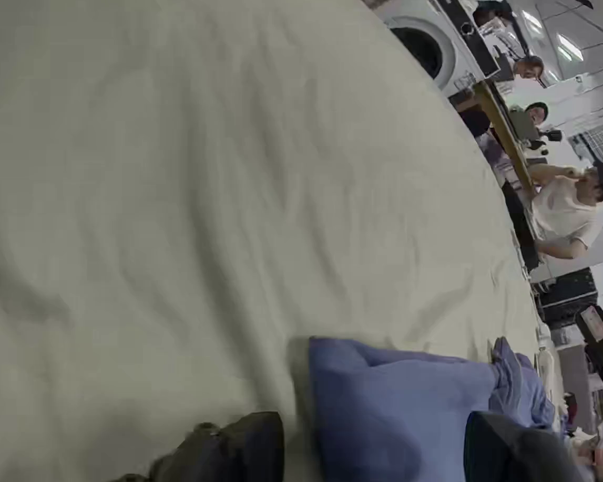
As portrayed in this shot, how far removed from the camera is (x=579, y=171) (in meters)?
1.210

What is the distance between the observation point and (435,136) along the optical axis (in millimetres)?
473

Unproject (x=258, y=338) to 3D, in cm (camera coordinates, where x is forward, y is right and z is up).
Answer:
(11.9, -1.9, -4.0)

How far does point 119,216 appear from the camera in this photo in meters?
0.099

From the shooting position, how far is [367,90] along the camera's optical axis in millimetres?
314

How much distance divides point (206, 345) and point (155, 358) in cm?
2.0

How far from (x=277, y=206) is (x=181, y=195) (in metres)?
0.052

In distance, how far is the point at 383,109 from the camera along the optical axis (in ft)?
1.062

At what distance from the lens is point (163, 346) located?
0.092m

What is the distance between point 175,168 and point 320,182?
0.094 m

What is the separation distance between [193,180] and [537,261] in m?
1.868

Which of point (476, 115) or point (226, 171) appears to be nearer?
point (226, 171)

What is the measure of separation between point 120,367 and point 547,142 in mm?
4993

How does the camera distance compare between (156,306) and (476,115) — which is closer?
(156,306)

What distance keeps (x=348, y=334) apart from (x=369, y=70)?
34.9 cm

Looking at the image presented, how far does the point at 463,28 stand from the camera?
95.6 centimetres

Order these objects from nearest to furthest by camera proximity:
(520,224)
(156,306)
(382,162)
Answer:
(156,306) < (382,162) < (520,224)

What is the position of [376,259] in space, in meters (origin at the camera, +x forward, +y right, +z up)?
(0.200, 0.051, -0.012)

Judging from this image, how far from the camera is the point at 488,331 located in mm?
325

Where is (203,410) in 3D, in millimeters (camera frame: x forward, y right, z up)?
(91, -37, -56)

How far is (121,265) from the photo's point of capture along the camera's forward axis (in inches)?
3.69

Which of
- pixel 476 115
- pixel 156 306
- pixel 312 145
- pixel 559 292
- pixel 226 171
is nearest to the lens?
pixel 156 306

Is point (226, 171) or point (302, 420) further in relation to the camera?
point (226, 171)
